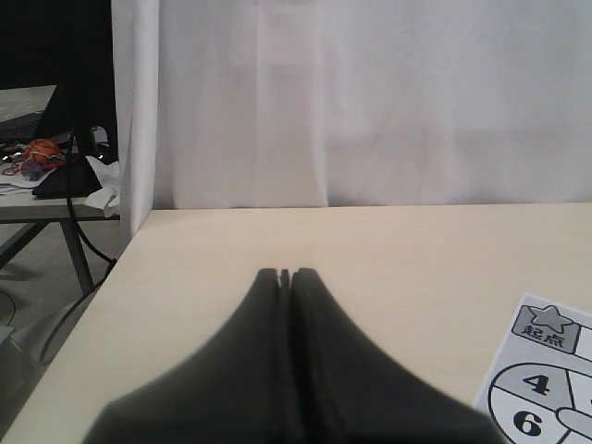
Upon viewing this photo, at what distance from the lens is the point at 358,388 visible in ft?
0.209

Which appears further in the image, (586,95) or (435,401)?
(586,95)

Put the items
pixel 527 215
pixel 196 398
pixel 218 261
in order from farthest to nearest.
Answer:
pixel 527 215, pixel 218 261, pixel 196 398

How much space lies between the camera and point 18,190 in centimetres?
86.2

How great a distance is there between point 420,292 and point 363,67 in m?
0.312

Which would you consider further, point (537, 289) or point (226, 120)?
point (226, 120)

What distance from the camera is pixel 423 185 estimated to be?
0.681 m

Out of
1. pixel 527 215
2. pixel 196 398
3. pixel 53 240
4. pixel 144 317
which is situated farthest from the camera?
pixel 53 240

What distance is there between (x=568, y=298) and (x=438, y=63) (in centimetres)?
33.0

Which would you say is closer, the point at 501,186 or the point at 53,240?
the point at 501,186

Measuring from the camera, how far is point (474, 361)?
39.4cm

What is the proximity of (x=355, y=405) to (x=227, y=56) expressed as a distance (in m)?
0.613

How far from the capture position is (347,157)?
671mm

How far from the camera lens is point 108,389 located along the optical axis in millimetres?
390

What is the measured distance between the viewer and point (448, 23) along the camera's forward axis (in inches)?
23.45

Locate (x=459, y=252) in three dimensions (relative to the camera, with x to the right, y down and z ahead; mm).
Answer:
(202, 63, 561)

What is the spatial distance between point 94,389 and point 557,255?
51.4 centimetres

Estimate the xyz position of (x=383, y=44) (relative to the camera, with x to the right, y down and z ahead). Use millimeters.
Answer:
(119, -208, 609)

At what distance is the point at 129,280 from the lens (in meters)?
0.539

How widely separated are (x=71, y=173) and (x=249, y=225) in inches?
15.88

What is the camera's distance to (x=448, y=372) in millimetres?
383

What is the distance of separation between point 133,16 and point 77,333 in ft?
1.284

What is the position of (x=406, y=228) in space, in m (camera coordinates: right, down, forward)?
(0.154, 0.036, 0.626)
